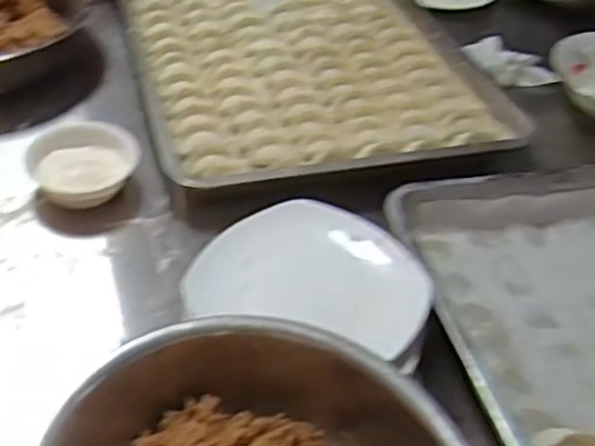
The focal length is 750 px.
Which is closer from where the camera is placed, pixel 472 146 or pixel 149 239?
pixel 149 239

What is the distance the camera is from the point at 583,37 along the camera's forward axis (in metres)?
0.926

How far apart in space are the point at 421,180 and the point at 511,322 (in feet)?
0.485

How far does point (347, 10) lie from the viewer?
999 mm

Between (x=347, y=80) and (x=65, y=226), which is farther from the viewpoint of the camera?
(x=347, y=80)

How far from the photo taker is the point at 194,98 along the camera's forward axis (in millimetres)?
818

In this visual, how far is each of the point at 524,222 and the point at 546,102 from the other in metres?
0.246

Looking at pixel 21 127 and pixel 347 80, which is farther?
pixel 347 80

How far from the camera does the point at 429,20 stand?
979 mm

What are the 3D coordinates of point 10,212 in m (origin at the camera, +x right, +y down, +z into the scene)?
(-0.286, -0.010, 0.711)

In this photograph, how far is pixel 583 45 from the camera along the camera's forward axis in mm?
923

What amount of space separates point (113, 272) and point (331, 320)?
0.202 metres

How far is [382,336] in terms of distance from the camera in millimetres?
600

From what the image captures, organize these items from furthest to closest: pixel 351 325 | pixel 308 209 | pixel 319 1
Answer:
pixel 319 1 → pixel 308 209 → pixel 351 325

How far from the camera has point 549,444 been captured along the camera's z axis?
559 millimetres

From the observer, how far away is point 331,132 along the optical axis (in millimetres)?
801

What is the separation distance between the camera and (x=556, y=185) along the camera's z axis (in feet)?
2.450

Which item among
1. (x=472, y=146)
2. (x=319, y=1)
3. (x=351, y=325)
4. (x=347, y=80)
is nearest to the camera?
(x=351, y=325)

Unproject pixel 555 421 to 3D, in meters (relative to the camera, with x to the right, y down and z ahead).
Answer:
(0.193, 0.150, 0.617)

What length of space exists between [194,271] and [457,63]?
455mm

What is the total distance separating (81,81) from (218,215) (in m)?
0.252

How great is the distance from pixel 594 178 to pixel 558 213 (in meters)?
0.045

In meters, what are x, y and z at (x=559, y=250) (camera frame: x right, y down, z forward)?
(0.239, 0.024, 0.740)
